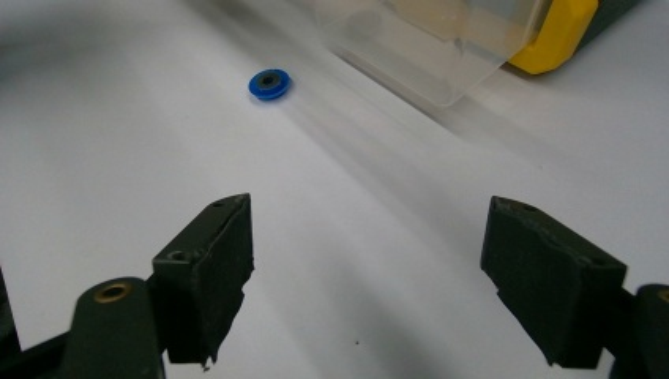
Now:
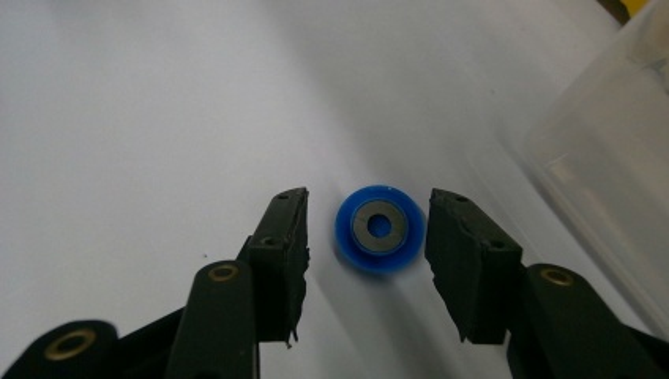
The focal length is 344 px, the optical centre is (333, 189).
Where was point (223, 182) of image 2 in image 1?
[194, 89]
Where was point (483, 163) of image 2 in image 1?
[320, 56]
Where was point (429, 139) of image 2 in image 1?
[295, 53]
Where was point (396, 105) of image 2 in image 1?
[279, 45]
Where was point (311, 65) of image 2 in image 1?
[236, 40]
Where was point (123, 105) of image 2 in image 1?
[140, 73]
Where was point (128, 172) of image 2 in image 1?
[144, 96]
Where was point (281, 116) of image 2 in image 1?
[222, 60]
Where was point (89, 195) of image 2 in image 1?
[124, 108]
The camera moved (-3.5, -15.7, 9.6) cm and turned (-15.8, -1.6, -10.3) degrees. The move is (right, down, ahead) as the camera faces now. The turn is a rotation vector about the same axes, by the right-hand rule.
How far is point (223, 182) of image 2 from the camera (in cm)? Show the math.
In image 1: (194, 89)
Lens distortion: small
Corrected for the turn = (194, 89) rotated by (15.8, 1.6, 10.3) degrees = (218, -51)
Parallax in y = -51 - 182 = -233 px
Pixels from centre = -51 - 189 = -240 px
Depth = (focal length · move down - pixels from centre · move ahead) / parallax = (344 · (-15.7) - (-240) · 9.6) / (-233) = (-5400.8 - (-2304)) / (-233) = -3096.8 / (-233) = 13.3 cm
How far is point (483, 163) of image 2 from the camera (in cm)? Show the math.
In image 1: (320, 56)
Lens distortion: small
Corrected for the turn = (320, 56) rotated by (15.8, 1.6, 10.3) degrees = (366, -68)
Parallax in y = -68 - 163 = -231 px
Pixels from centre = -68 - 189 = -257 px
Depth = (focal length · move down - pixels from centre · move ahead) / parallax = (344 · (-15.7) - (-257) · 9.6) / (-231) = (-5400.8 - (-2467.2)) / (-231) = -2933.6 / (-231) = 12.7 cm
